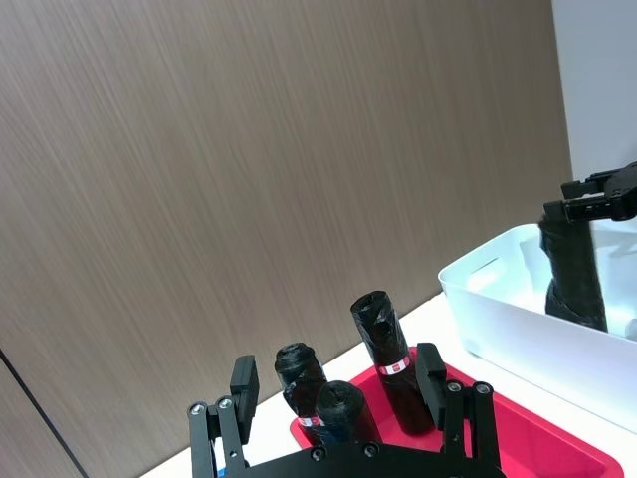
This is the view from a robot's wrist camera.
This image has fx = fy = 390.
How far into the scene is pixel (598, 139), counting from the camera (inches)?
29.7 inches

i need the depth for pixel (212, 102)
In inches, please.
19.5 inches

Please give distance of pixel (597, 215) from pixel (598, 139). In inches, please.
19.9 inches

Is pixel (491, 72) less than 12 inches out from the lens?
no

Give me the range from the camera to pixel (281, 365). In inches, please.
14.5 inches

Compute the norm of the vector from pixel (212, 102) to pixel (491, 72). In inches, please.
19.7 inches

